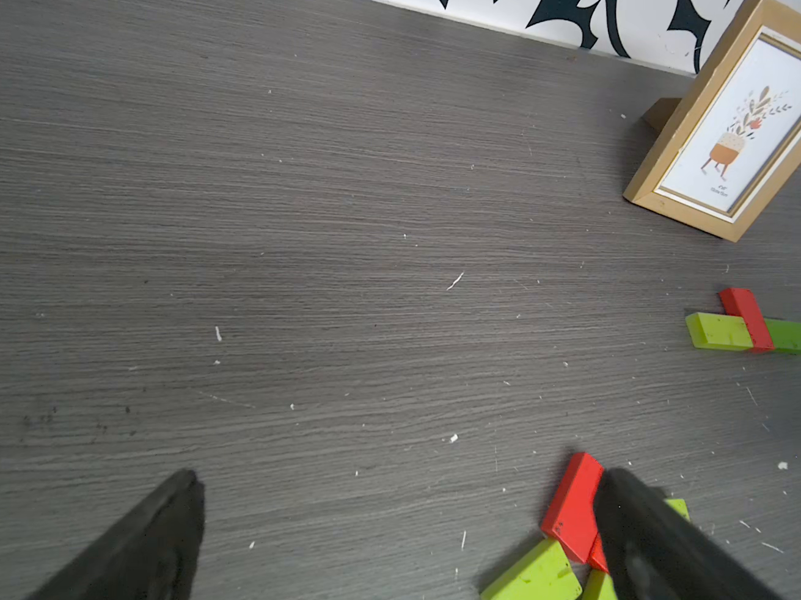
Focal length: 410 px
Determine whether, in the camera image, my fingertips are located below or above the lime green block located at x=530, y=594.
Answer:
Above
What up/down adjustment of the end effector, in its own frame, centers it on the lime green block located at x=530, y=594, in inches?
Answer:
Down: 7.6 inches
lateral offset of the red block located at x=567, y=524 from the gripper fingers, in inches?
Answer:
Right: 4.6 inches
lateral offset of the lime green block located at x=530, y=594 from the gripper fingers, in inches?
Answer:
Right: 3.3 inches
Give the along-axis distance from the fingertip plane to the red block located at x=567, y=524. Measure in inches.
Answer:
4.3 inches
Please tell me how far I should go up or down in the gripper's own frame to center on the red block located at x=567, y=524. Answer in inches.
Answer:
Down: 7.1 inches
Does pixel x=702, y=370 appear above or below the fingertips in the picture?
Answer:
Above
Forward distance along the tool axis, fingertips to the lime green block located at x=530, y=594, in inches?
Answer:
2.9 inches
